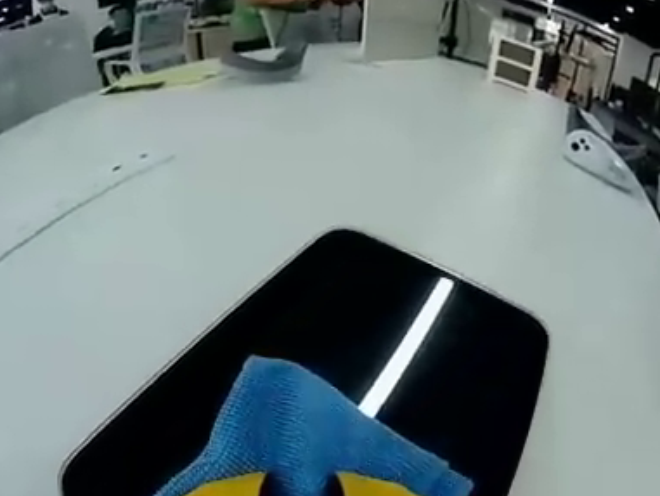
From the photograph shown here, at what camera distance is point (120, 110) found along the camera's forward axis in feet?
1.726

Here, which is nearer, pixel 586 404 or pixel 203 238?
pixel 586 404

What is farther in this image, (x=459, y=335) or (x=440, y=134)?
(x=440, y=134)

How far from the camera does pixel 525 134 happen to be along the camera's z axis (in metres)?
0.561

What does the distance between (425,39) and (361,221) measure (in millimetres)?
1334

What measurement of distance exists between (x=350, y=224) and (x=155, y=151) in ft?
0.802

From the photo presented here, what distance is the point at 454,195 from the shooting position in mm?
320

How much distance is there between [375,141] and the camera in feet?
1.332

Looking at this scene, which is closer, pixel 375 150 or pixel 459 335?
pixel 459 335

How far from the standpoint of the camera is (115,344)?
16.2cm

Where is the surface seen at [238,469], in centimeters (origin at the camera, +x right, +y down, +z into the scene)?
(-2.9, 7.1, 10.1)

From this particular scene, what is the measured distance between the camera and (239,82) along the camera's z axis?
0.649 m

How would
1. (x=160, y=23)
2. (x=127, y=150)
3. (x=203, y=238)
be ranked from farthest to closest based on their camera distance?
(x=160, y=23)
(x=127, y=150)
(x=203, y=238)

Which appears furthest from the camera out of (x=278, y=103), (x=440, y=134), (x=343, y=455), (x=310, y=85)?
(x=310, y=85)

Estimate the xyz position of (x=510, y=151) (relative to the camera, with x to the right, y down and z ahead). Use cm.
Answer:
(25.1, -14.2, 45.7)

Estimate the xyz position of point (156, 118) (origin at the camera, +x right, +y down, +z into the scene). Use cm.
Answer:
(-23.9, -19.6, 46.4)

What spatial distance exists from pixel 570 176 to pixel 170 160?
0.512 metres

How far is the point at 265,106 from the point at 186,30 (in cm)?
246.6

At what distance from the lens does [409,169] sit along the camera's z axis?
0.351 m

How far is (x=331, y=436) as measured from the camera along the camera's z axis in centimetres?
11.6

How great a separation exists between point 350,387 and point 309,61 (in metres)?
0.935

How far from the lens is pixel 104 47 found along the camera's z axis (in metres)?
3.144

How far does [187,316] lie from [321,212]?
12.9 cm
